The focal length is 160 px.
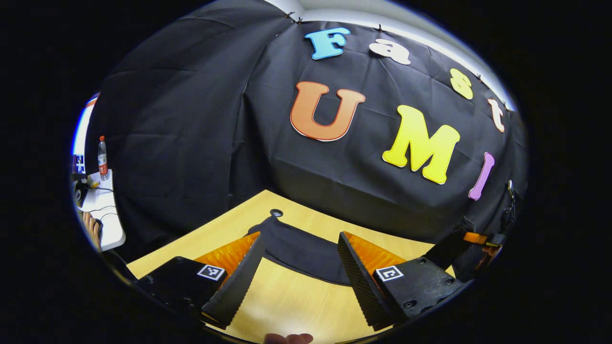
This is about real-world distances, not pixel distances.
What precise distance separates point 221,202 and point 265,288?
2.182 feet

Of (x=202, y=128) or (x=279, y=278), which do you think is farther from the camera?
(x=202, y=128)

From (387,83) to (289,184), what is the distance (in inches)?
27.74

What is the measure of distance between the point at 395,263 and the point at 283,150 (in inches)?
25.78

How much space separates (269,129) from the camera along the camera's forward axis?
67.3 centimetres

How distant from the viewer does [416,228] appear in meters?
0.558

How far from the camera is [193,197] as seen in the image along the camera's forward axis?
2.164ft

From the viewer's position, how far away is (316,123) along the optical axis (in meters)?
0.621

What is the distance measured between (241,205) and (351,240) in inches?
22.38

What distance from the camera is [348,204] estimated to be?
64.6cm

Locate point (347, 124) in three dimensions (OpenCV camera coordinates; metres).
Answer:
(0.176, -0.235, 0.584)

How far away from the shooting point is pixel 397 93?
47.8cm

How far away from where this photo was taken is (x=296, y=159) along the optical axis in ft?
2.186

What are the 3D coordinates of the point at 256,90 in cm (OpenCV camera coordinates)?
(-23.2, -47.1, 61.5)

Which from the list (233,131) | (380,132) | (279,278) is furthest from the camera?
(233,131)

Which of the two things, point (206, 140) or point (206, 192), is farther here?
point (206, 192)

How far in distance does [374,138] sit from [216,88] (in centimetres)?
75.1

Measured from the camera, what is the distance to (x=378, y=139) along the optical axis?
1.815 feet

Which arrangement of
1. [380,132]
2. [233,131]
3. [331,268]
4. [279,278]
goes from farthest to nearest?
[233,131]
[380,132]
[331,268]
[279,278]

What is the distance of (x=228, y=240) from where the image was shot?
38.9cm

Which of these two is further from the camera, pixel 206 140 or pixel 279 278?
pixel 206 140

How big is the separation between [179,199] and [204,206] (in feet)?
0.536

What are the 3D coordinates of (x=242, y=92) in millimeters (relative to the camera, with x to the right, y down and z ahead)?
(-313, -467, 619)
